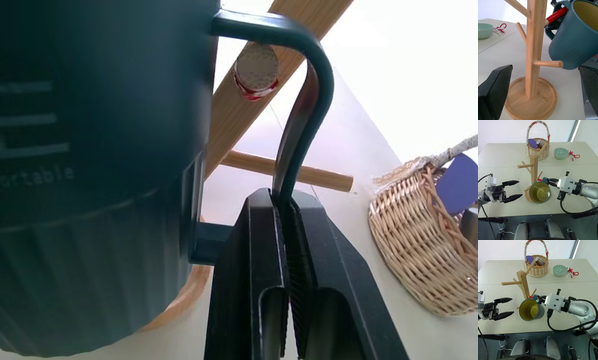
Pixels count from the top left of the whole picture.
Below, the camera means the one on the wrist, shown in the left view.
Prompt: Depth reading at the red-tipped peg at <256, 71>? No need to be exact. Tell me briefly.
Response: The range from the camera to the red-tipped peg at <256, 71> is 91 mm.

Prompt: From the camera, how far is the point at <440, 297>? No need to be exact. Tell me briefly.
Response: The distance between the lens and the point at <440, 297> is 318 mm.

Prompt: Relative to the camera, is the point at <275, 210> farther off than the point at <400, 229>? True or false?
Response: False

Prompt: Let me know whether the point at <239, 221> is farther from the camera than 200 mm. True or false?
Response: False

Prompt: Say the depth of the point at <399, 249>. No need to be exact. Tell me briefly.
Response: The point at <399, 249> is at a depth of 315 mm.

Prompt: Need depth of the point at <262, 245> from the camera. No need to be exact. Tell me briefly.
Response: The point at <262, 245> sits 65 mm from the camera.

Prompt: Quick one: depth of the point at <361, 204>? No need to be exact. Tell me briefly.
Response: Seen from the camera, the point at <361, 204> lies at a depth of 403 mm.

